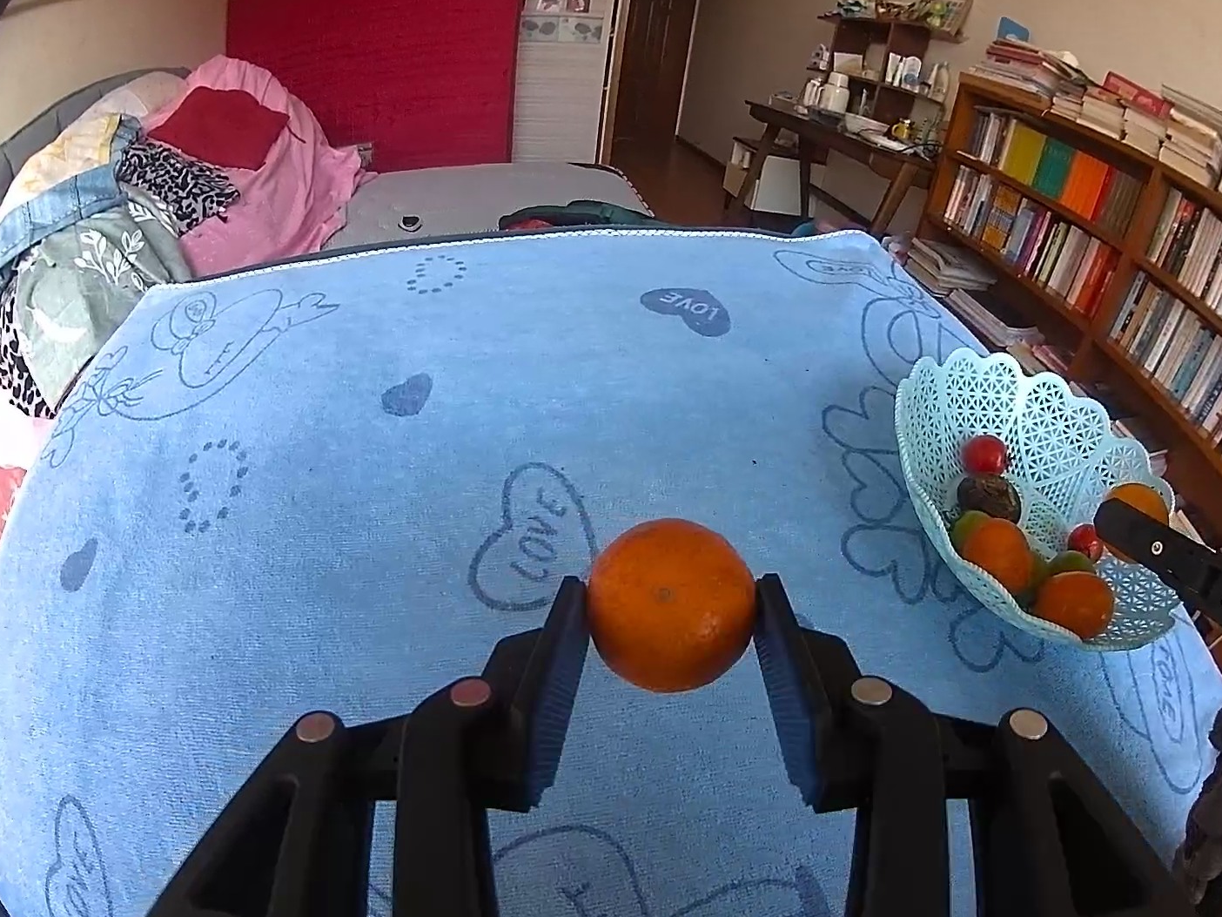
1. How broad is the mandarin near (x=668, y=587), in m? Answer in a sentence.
The mandarin near (x=668, y=587) measures 0.035 m across.
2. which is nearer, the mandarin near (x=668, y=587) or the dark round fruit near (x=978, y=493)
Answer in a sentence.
Of the mandarin near (x=668, y=587) and the dark round fruit near (x=978, y=493), the shallower in depth is the mandarin.
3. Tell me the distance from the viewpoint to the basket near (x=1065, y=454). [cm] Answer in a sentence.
The z-distance from the camera to the basket near (x=1065, y=454) is 29.8 cm.
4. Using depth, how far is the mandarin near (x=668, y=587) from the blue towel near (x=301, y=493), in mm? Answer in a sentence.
Taking depth into account, the mandarin near (x=668, y=587) and the blue towel near (x=301, y=493) are 215 mm apart.
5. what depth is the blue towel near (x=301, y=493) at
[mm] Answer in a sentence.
In this image, the depth of the blue towel near (x=301, y=493) is roughly 220 mm.
